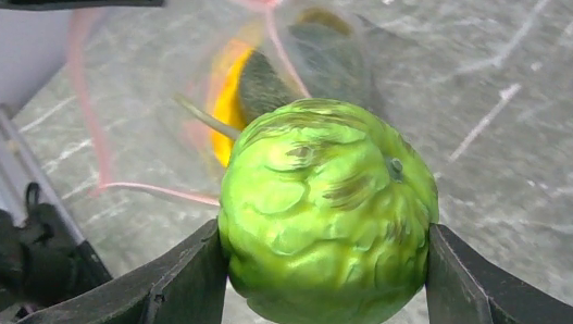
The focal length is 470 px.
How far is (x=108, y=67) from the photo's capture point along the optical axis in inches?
26.21

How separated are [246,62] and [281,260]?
35.8 centimetres

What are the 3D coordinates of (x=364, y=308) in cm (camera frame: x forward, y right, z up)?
(12.5, 2.1, -4.0)

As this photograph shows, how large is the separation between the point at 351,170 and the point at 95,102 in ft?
1.96

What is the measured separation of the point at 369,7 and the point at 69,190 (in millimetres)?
424

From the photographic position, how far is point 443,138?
439 millimetres

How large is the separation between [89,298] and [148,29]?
2.035 feet

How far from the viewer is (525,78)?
1.395 ft

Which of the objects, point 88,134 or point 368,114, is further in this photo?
point 88,134

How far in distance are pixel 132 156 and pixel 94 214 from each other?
0.265 ft

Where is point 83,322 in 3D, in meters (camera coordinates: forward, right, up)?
(0.076, -0.031, -0.024)

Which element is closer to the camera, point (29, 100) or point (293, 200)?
point (293, 200)

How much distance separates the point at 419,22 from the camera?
0.49m

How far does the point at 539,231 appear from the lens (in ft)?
1.23

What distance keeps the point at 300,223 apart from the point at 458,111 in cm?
36.6

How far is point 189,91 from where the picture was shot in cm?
59.2

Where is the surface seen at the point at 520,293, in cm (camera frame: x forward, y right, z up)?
(8.2, 4.3, -2.4)

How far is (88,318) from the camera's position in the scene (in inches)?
3.11

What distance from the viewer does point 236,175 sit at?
5.18 inches

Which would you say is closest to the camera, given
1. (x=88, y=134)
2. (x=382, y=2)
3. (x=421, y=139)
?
(x=421, y=139)

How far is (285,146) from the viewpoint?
12.7cm

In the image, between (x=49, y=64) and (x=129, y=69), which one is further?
(x=49, y=64)

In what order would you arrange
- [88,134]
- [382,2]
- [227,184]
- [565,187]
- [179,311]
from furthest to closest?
[88,134], [382,2], [565,187], [227,184], [179,311]
